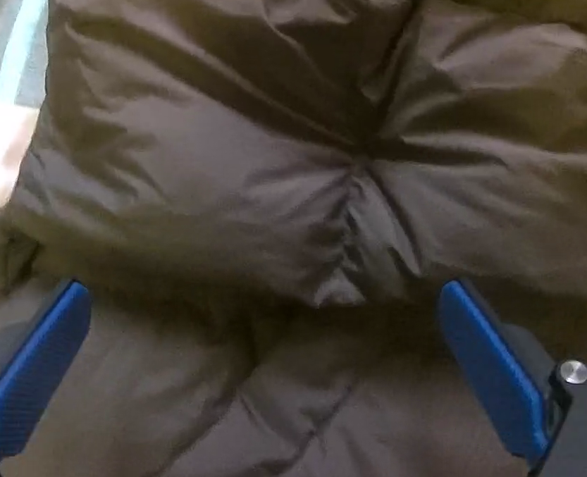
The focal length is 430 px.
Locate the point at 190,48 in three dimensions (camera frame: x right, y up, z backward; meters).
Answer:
(-0.033, 0.060, -0.127)

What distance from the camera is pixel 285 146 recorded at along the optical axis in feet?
0.459

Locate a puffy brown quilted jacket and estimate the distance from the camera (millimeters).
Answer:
(369, 27), 130 millimeters

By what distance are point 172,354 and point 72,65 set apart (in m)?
0.119

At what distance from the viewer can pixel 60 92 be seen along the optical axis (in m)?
0.141

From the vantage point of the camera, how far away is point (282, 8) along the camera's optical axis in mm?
126

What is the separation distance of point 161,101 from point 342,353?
0.116 meters

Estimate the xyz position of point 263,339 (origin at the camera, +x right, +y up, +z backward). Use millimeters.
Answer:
(-12, -41, -173)

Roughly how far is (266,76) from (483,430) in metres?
0.173

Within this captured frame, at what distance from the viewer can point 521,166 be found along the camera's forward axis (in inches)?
4.91

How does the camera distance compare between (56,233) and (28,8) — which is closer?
(56,233)

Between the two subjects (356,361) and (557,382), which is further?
(356,361)

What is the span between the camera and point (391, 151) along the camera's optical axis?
0.145m

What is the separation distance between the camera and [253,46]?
0.128 meters

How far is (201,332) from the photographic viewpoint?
16.8 cm

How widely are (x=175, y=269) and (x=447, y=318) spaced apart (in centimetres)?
8.9

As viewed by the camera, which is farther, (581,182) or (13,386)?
(581,182)

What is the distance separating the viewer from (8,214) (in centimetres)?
15.2
